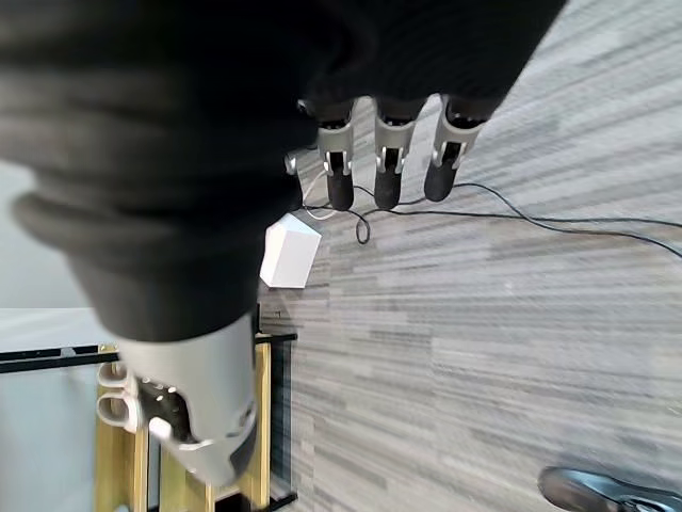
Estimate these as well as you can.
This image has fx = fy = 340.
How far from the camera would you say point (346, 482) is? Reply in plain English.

From the viewpoint of this photo, point (346, 482) is 871 mm away.

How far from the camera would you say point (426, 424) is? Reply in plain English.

From the viewpoint of this photo, point (426, 424) is 698 mm away.

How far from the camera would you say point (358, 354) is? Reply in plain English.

From the viewpoint of this photo, point (358, 354) is 862 mm away.

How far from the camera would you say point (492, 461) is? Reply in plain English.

From the viewpoint of this photo, point (492, 461) is 593 mm away.

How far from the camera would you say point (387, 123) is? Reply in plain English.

From the viewpoint of this photo, point (387, 123) is 137 mm away.

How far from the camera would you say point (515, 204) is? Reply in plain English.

From the viewpoint of this photo, point (515, 204) is 592 mm away.

